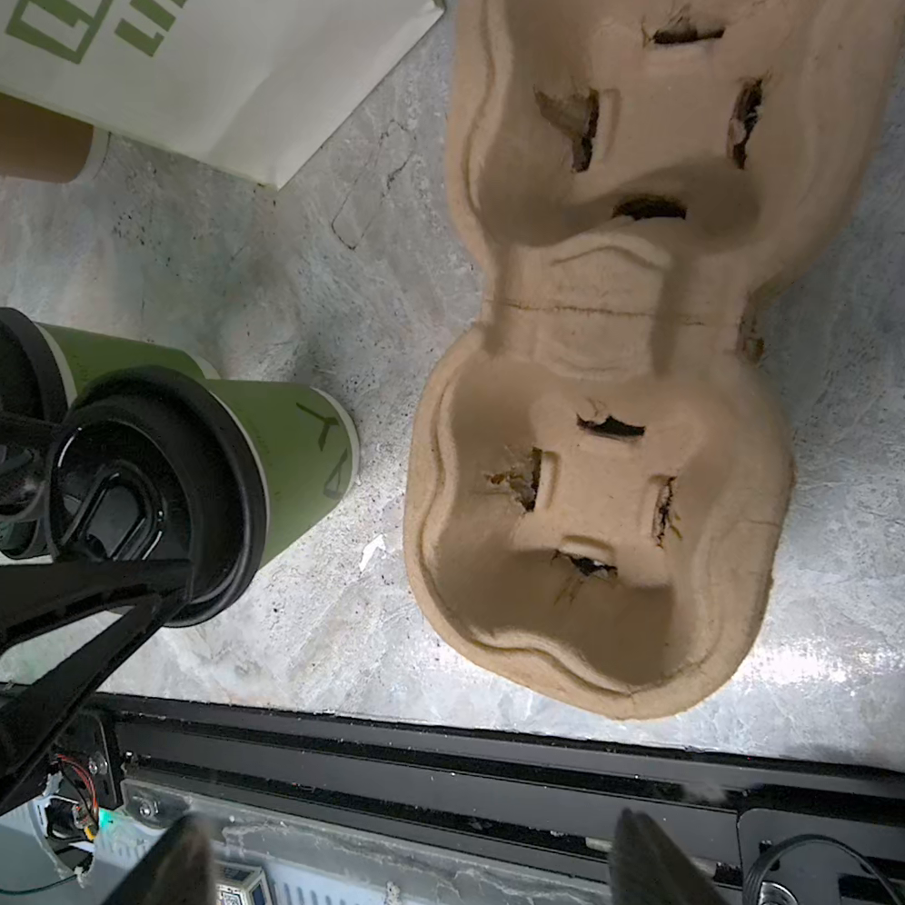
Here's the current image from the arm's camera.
For alignment with the white paper bag at (223, 62), what lateral step should the arm take, in mm?
Answer:
66 millimeters left.
In a straight line, how far is the brown cup carrier at (665, 100) from the fingertips, in mm?
Answer:
202 millimeters.
how much further forward from fingertips to the white paper bag at (223, 62)
(Unit: mm)
Answer:
212 millimeters.
To center the gripper's aim on the white paper bag at (223, 62), which vertical direction in the camera picture?
Answer:
Up.
